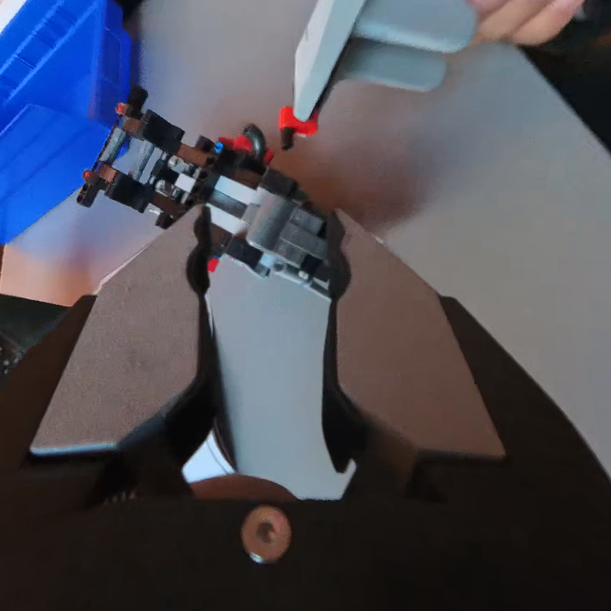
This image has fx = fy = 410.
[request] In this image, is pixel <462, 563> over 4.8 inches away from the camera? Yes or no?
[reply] No.
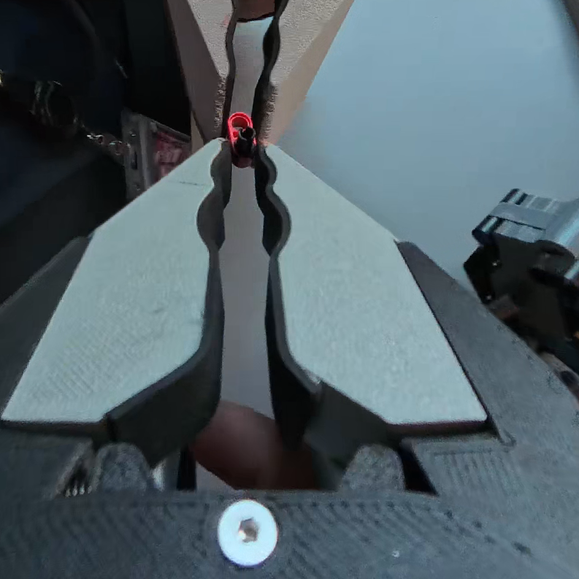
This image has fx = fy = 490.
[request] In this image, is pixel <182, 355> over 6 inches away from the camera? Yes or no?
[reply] No.
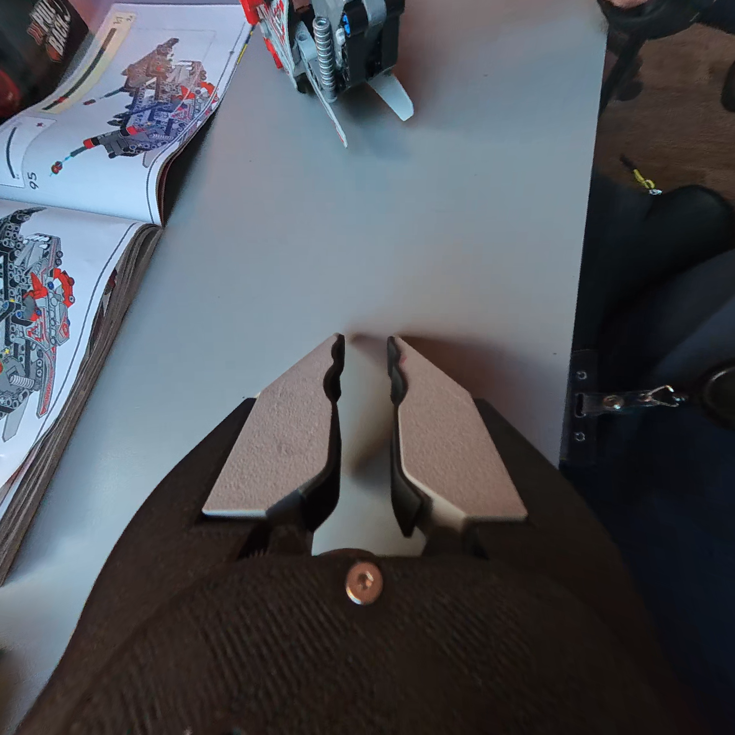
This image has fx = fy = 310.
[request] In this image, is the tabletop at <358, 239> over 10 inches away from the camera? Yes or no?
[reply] No.
